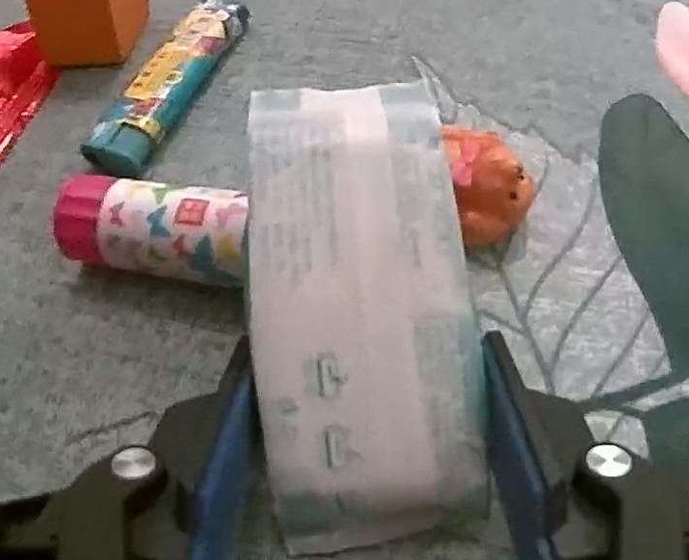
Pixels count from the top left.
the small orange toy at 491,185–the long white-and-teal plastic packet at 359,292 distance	2.0 in
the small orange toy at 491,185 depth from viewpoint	5.4 in
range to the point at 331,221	4.3 in
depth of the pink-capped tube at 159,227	5.2 in
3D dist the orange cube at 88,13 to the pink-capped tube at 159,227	4.0 in
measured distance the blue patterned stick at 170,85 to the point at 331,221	3.8 in
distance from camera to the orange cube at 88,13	7.0 in
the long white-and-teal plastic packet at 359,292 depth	4.2 in
